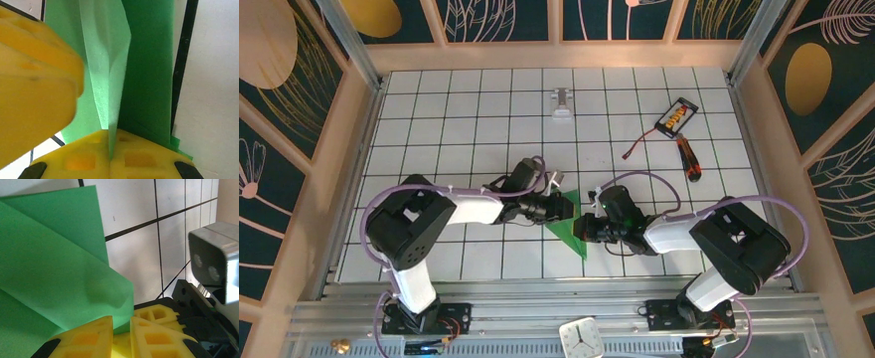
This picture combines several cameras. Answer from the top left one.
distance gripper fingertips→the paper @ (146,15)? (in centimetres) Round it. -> Approximately 6 cm.
